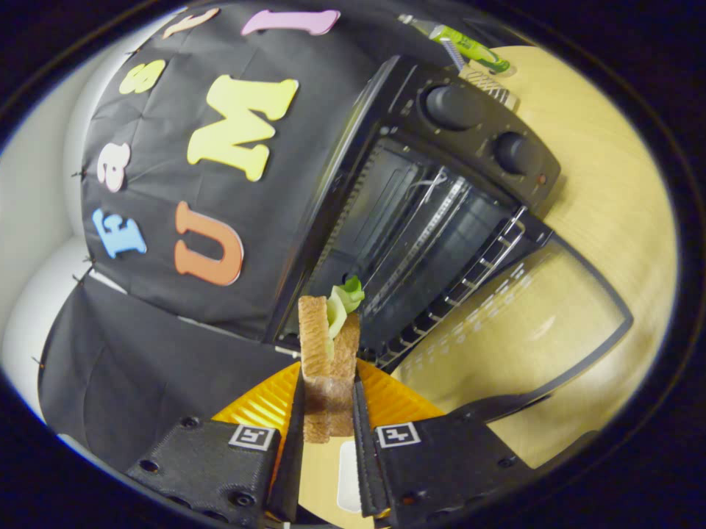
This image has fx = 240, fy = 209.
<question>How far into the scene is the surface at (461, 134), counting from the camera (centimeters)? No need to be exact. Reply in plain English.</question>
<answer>The depth is 12 centimeters.</answer>
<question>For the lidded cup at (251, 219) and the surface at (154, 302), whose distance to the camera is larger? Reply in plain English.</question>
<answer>I'd need a view that shows the lidded cup, and this one doesn't.</answer>
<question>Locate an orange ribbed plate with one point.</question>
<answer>(392, 397)</answer>
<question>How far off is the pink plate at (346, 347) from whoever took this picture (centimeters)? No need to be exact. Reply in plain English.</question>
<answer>I can't see the pink plate here.</answer>
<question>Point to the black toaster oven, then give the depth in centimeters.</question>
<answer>(476, 139), 12 centimeters</answer>
